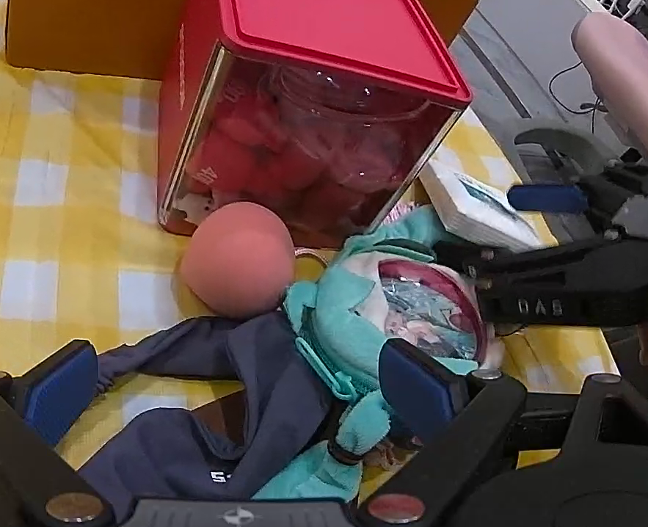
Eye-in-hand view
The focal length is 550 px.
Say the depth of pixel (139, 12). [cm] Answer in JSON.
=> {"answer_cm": 27.2}
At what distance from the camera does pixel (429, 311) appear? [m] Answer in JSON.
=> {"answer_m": 0.257}
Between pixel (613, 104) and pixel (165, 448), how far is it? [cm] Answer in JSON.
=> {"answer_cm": 95.8}
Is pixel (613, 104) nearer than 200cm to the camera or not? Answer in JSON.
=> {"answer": true}
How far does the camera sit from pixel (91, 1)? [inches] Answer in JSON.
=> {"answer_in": 10.1}
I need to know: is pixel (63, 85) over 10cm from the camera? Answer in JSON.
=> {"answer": true}
